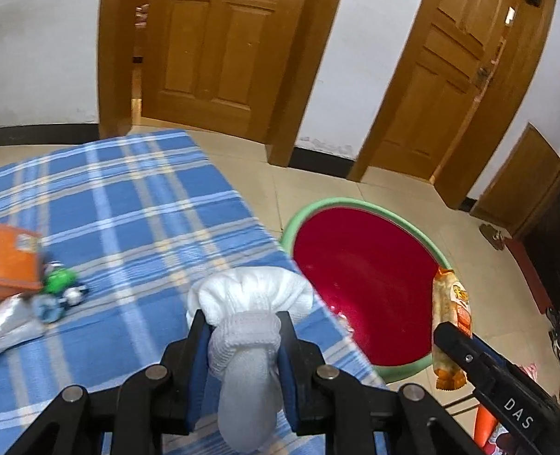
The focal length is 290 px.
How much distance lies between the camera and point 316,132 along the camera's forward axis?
133.8 centimetres

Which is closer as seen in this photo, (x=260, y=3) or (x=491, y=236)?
(x=260, y=3)

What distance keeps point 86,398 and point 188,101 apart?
1.615 meters

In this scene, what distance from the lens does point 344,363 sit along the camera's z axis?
8.04 inches

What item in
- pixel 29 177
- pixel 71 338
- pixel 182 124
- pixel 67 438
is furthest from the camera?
pixel 182 124

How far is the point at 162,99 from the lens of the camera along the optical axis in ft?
4.602

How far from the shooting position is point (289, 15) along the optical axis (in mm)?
1076

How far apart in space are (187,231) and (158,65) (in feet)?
4.828

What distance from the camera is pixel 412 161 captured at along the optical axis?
5.942ft

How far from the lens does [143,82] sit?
4.363 ft

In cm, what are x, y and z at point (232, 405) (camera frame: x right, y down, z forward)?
(-1.5, 6.1, 8.3)

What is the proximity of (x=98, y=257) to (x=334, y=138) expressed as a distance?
52.34 inches

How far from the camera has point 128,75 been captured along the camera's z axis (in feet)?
3.715

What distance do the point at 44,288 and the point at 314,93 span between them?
1.266 metres

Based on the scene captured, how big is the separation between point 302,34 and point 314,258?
1108mm

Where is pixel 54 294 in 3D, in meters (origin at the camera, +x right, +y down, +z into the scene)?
(-0.164, 0.047, 0.156)

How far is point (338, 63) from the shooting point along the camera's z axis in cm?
109.1

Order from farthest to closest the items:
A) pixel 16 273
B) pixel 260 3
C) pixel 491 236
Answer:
pixel 491 236, pixel 260 3, pixel 16 273

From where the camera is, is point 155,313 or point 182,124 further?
point 182,124

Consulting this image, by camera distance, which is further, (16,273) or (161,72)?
(161,72)

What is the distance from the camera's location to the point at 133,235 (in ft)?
0.763

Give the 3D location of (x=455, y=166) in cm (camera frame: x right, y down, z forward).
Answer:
(126.1, -44.8, 171.6)

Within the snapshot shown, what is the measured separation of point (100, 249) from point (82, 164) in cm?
14.7
